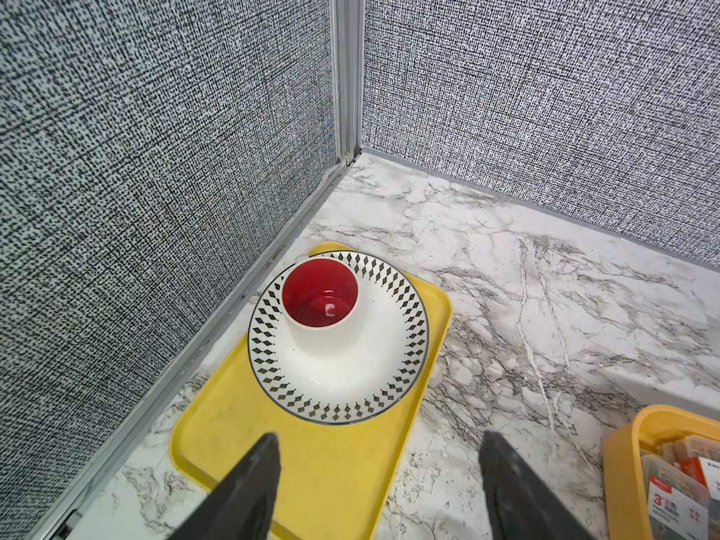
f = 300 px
(1) Quick one: the surface at (414, 375) or the surface at (563, 150), which is farther out from the camera?
Solution: the surface at (563, 150)
(2) does the surface at (316, 377) sit further than 200 millimeters away from the lens
Yes or no?
Solution: yes
(3) From the surface at (563, 150), how far is the surface at (498, 75)?
Solution: around 156 millimeters
(4) Which sits in front relative to the camera, the surface at (649, 470) or the surface at (498, 75)?
Solution: the surface at (649, 470)
